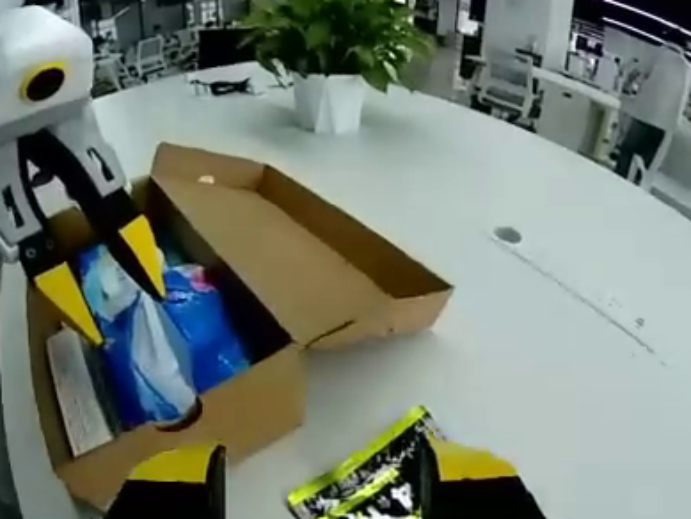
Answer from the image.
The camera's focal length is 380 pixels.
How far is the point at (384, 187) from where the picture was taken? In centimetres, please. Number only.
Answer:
55.4
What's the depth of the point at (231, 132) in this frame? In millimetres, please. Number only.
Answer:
749
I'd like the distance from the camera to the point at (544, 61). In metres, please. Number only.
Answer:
4.160
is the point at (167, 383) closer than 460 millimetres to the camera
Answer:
Yep
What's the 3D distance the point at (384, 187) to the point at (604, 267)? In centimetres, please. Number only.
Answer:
34.5
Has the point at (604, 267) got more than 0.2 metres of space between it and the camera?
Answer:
Yep
